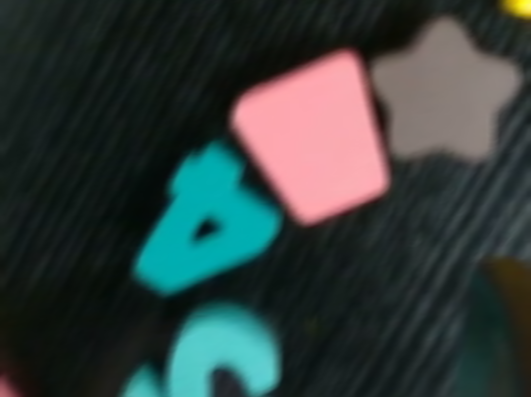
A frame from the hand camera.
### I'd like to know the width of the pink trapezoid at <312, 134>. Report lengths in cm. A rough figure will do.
3

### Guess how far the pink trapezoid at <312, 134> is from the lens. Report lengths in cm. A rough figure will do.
23

